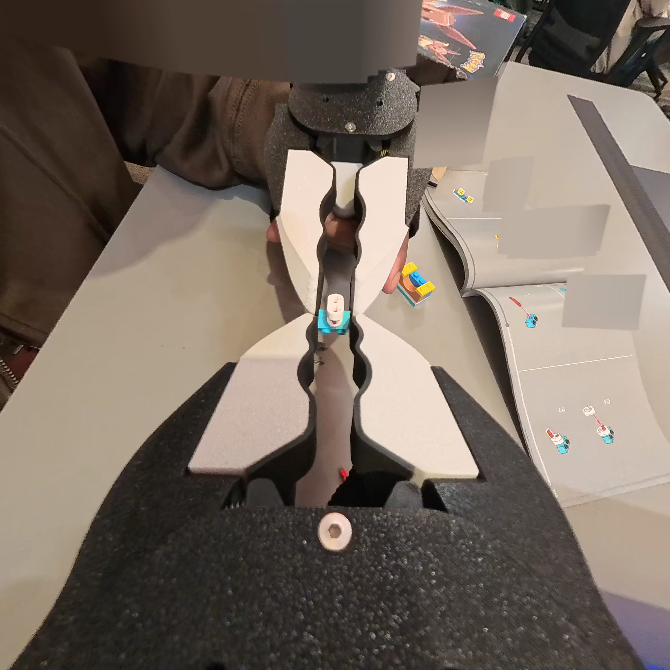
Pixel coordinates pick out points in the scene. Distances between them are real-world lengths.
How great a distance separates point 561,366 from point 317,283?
0.218m

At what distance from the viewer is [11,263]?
0.189m

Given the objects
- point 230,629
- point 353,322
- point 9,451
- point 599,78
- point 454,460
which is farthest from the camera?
point 599,78

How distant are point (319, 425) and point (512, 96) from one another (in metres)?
0.614

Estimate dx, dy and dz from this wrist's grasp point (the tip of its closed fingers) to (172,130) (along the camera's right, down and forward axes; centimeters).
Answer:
(-14.3, -17.3, 10.4)

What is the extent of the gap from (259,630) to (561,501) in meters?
0.246

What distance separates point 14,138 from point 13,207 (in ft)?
0.135

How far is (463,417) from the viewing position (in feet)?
0.254

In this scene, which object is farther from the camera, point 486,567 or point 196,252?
point 196,252

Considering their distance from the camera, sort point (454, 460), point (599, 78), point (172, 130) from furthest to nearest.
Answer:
point (599, 78) > point (172, 130) > point (454, 460)

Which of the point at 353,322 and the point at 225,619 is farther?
the point at 353,322

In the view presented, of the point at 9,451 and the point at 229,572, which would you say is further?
the point at 9,451

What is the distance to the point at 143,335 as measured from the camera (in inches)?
8.30

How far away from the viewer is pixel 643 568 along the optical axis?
0.188 meters

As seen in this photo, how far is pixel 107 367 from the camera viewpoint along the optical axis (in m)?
0.197

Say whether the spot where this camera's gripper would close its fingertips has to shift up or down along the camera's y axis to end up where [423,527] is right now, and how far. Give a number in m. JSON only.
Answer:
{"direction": "down", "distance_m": 0.043}

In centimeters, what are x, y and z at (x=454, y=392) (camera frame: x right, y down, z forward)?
(3.7, 1.7, 8.6)

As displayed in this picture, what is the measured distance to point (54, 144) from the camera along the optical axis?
19.7 centimetres

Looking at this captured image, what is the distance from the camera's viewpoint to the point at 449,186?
33.6cm

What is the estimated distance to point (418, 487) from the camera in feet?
0.200

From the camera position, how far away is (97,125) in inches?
8.71

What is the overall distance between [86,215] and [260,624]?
29.9cm

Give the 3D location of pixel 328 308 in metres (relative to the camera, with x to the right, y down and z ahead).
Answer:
(-0.003, -0.012, 0.132)

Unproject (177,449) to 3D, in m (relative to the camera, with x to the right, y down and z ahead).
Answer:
(-0.038, 0.027, 0.067)

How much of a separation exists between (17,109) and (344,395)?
11.02 inches

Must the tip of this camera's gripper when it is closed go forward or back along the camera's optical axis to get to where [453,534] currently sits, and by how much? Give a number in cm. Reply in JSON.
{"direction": "back", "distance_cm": 9.5}

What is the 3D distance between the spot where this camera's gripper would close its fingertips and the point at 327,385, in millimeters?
84
